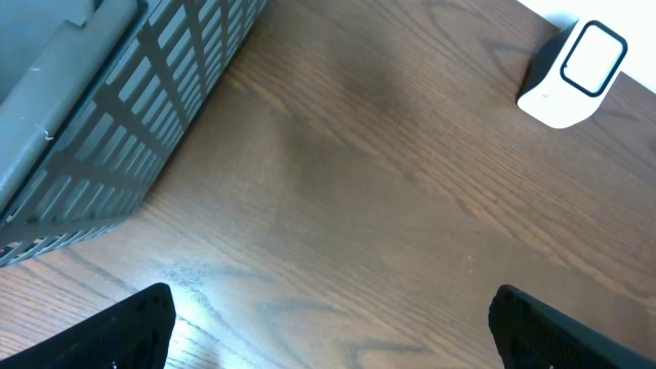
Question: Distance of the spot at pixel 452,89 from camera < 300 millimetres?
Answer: No.

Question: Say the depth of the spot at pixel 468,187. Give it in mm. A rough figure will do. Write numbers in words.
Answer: Four hundred fifty-six millimetres.

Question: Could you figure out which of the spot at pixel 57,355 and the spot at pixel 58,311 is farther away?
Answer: The spot at pixel 58,311.

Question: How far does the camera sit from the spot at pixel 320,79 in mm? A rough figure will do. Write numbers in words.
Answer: Four hundred thirty-one millimetres.

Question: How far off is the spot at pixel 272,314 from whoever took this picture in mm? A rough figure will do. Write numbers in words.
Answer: Three hundred eighty millimetres.

